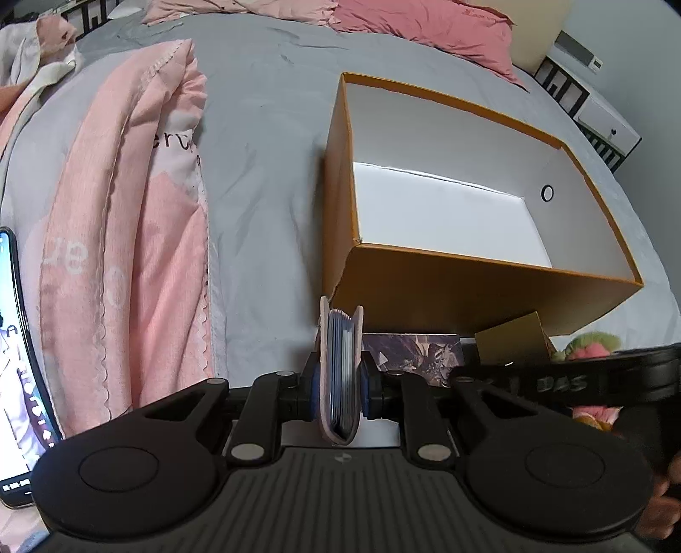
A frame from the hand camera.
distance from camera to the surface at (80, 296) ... 0.129 m
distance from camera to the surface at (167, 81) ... 0.210 m
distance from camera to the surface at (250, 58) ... 0.485 m
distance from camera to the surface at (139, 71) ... 0.171 m
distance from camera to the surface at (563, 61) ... 0.974 m
